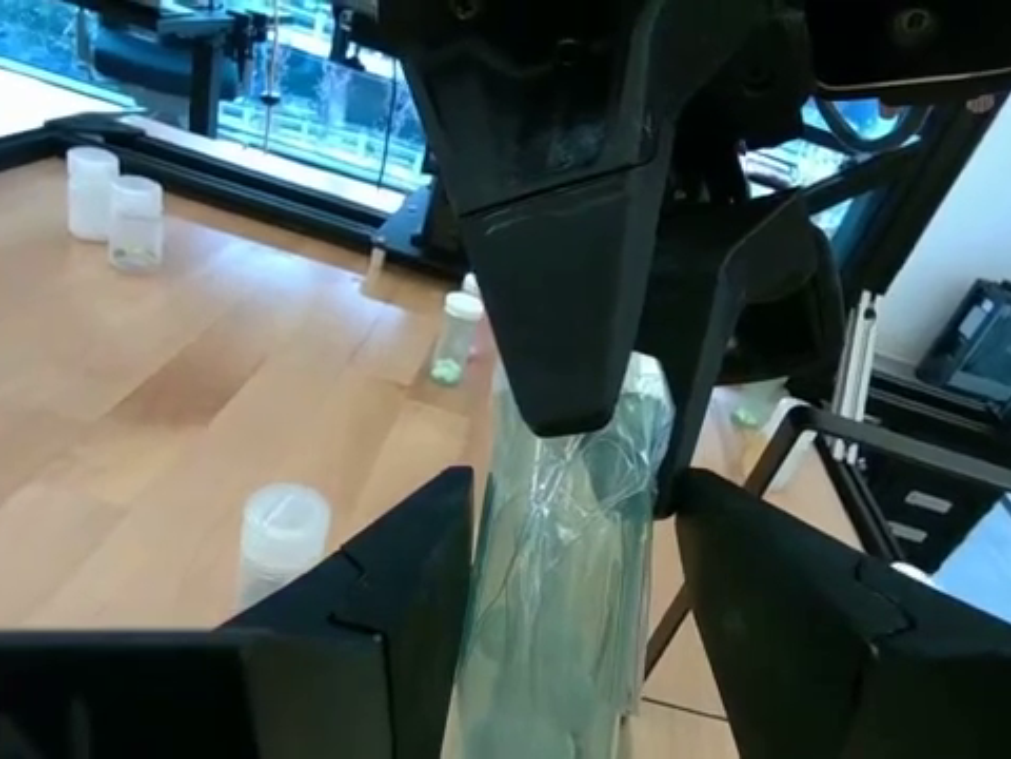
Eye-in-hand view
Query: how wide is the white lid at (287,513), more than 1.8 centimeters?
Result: Yes
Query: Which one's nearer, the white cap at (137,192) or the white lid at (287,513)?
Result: the white lid
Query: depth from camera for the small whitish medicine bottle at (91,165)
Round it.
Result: Around 49 centimeters.
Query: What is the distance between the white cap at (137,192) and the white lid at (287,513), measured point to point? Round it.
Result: roughly 34 centimeters
